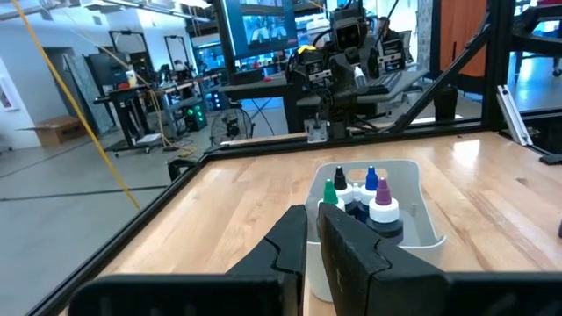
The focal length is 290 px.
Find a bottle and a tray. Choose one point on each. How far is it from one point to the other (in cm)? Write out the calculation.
Bottle: pixel (385, 223), depth ≈ 27.6 cm
Tray: pixel (408, 189), depth ≈ 40.4 cm
Difference in the image plane ≈ 8.2 cm
Depth difference = 40.4 - 27.6 = 12.8 cm
Distance = sqrt(difference in the image plane^2 + depth difference^2) = sqrt(8.2^2 + 12.8^2) = 15.2 cm
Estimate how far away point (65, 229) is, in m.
2.344
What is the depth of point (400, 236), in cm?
27.4
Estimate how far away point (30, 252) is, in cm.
208.9
